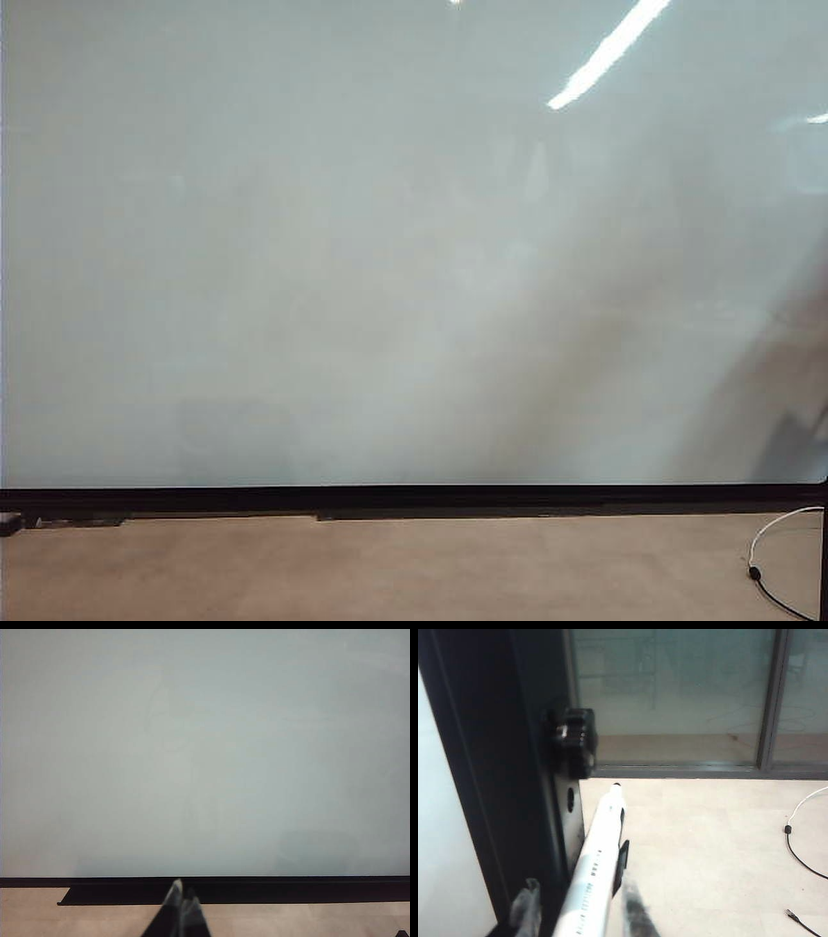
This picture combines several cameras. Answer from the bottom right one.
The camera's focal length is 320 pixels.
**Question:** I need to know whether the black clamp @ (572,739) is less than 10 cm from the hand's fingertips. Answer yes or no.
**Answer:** yes

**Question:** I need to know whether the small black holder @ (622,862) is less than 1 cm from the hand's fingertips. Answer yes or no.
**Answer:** no

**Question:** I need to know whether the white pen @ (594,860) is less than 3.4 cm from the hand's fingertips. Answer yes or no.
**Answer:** yes

